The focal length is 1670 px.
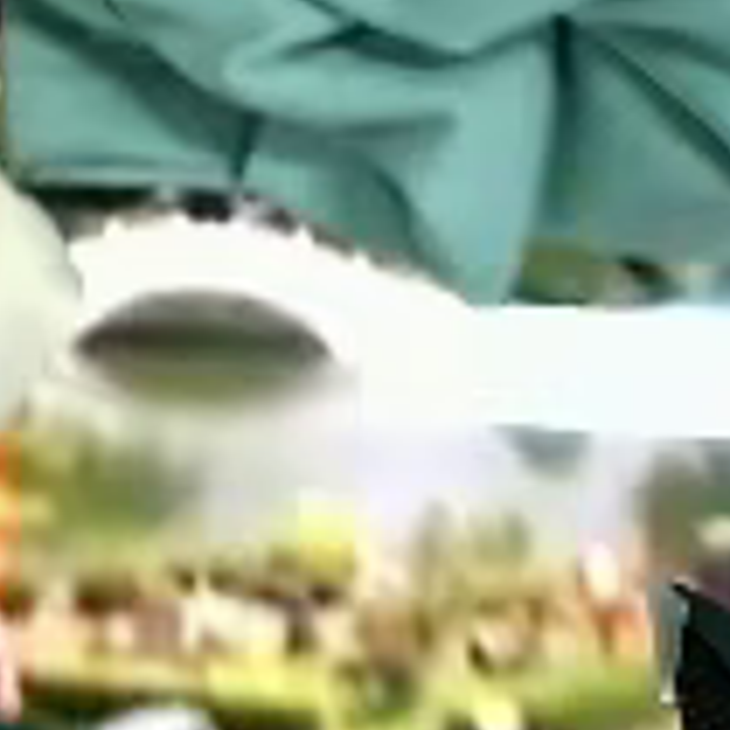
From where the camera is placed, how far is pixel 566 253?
1.104ft

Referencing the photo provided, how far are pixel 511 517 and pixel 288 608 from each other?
0.155 ft

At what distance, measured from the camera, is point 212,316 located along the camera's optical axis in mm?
323

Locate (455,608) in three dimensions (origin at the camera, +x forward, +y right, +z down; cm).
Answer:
(32.4, 1.7, 4.7)

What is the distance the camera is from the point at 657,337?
337 mm

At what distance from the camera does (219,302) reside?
323 millimetres

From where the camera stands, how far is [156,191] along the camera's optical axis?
32.5 centimetres

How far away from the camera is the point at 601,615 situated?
0.329m

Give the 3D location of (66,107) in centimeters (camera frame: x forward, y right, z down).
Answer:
(32.1, -5.7, -5.0)

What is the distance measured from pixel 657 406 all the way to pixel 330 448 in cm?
6.7

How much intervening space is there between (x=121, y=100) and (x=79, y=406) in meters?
0.060

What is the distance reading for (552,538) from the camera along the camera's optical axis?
0.329 metres

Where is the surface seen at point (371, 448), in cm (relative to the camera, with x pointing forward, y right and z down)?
(32.5, 0.1, 1.6)

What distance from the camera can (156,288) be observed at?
1.056 ft

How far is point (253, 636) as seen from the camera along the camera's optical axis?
1.040ft

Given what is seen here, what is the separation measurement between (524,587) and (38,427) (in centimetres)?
9.9
